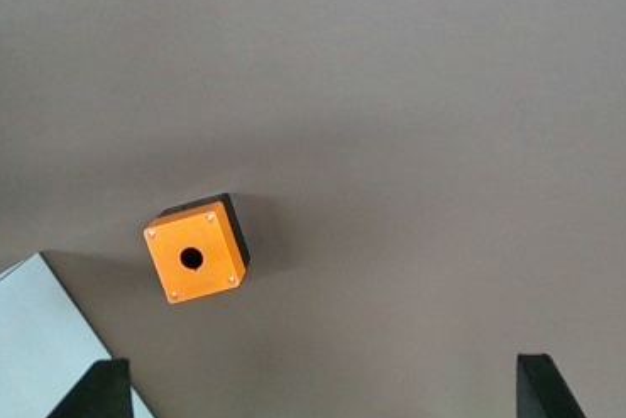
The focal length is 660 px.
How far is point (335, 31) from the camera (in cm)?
63.0
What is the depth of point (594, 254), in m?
0.671
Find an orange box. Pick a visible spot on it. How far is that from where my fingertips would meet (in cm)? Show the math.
Where the fingertips would meet: at (324, 366), depth: about 16.4 cm
Orange box: at (197, 244), depth: about 60.5 cm
Forward = object depth - fingertip depth = 60.5 - 16.4 = 44.1 cm
Right of the fingertips: about -14.7 cm
Down from the fingertips: about 4.8 cm
Distance = sqrt(forward^2 + right^2 + down^2) = sqrt(44.1^2 + (-14.7)^2 + 4.8^2) = 46.7 cm
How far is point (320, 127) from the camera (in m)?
0.649
